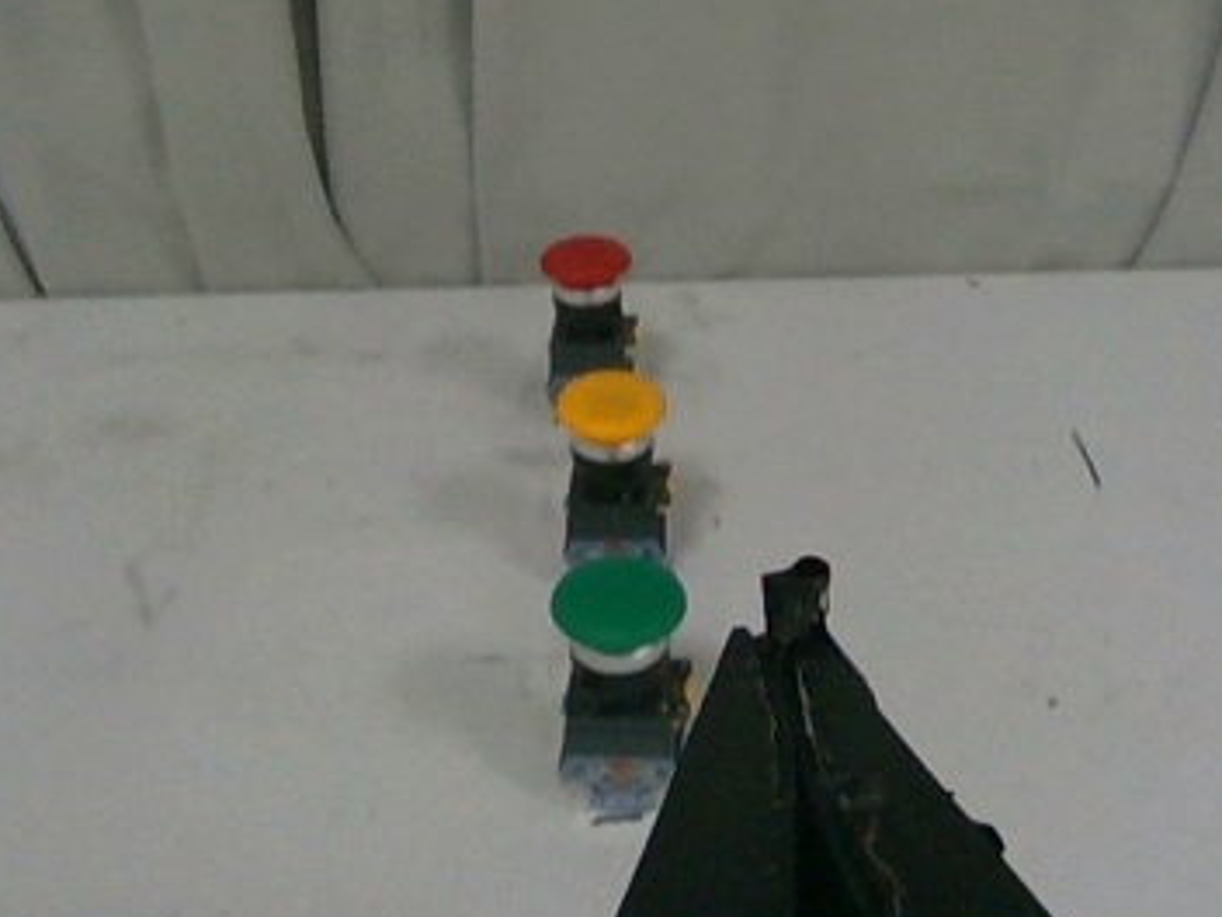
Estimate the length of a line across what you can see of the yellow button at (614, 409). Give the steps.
Actual span ≈ 3.7 cm
Edge pixels: (557, 409), (664, 409)
Span in pixels = 664 - 557 = 107 px
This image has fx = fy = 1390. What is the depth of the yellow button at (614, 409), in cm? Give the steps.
Depth = focal length * actual span / span in pixels = 1390 * 3.7 / 107 = 48.1 cm
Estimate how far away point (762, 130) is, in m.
0.650
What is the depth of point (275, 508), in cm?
55.8
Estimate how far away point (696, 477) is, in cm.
56.6
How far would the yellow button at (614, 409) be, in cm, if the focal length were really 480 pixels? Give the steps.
Depth = focal length * actual span / span in pixels = 480 * 3.7 / 107 = 16.6 cm
